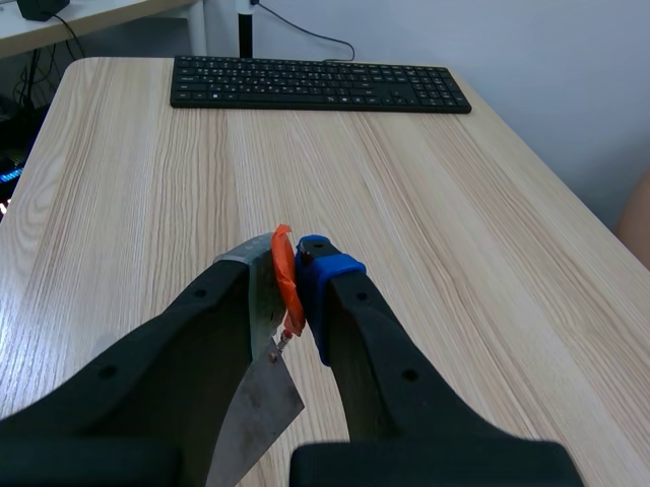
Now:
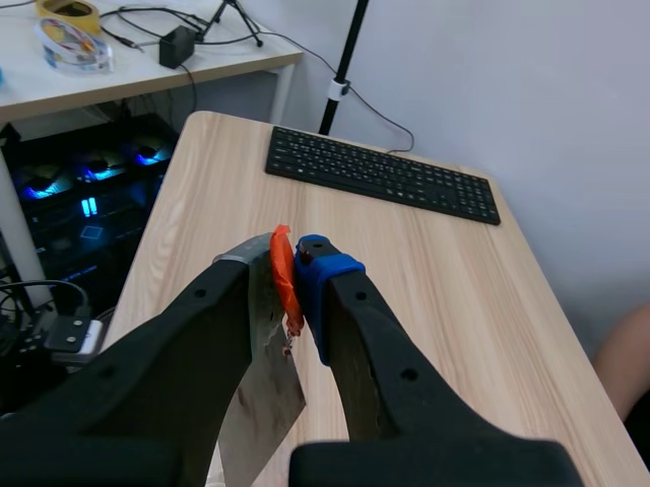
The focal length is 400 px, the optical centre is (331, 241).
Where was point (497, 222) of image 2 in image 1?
[467, 109]
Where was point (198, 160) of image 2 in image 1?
[83, 109]
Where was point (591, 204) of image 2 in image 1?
[572, 64]
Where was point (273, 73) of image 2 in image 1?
[182, 18]
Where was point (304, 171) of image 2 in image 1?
[219, 96]
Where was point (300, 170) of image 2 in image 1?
[214, 96]
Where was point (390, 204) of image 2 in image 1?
[334, 113]
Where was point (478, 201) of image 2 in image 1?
[440, 91]
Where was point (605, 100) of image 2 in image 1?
out of view
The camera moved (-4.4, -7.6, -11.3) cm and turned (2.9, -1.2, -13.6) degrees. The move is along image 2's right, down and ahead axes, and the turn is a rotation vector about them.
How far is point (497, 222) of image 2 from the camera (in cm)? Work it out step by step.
Match in image 1: (467, 109)
Lens distortion: small
Corrected for the turn = (467, 109) rotated by (-2.9, 1.2, 13.6) degrees = (499, 166)
Shift in y = 166 − 222 = -56 px
Pixels from centre = 166 − 241 = -75 px
Depth = (focal length × move down − pixels from centre × move ahead) ÷ shift = (400 × (-7.6) − (-75) × (-11.3)) ÷ (-56) = (-3040 − 847.5) ÷ (-56) = -3887.5 ÷ (-56) = 69.4 cm
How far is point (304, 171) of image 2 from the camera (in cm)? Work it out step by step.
Match in image 1: (219, 96)
Lens distortion: small
Corrected for the turn = (219, 96) rotated by (-2.9, 1.2, 13.6) degrees = (264, 98)
Shift in y = 98 − 171 = -73 px
Pixels from centre = 98 − 241 = -143 px
Depth = (focal length × move down − pixels from centre × move ahead) ÷ shift = (400 × (-7.6) − (-143) × (-11.3)) ÷ (-73) = (-3040 − 1615.9) ÷ (-73) = -4655.9 ÷ (-73) = 63.8 cm
